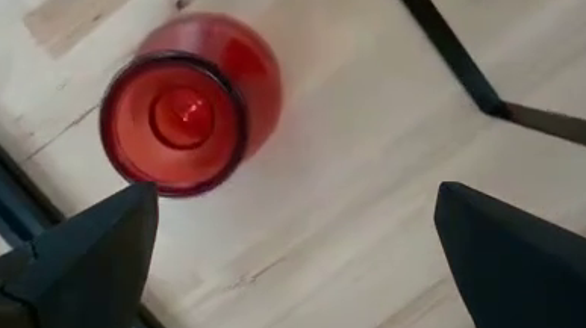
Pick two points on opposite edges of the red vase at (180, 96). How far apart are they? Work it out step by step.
Physical size ≈ 4.2 cm
Endpoints: (137, 53), (245, 159)
Size in pixels = sqrt((245 - 137)^2 + (159 - 53)^2) = 151 px
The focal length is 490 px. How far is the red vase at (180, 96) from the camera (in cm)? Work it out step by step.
Distance = focal length * physical size / size in pixels = 490 * 4.2 / 151 = 13.6 cm
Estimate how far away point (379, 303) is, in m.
0.258
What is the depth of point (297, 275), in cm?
25.6
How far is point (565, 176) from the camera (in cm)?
24.5
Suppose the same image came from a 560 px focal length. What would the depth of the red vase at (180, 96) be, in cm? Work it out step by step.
Distance = focal length * physical size / size in pixels = 560 * 4.2 / 151 = 15.6 cm
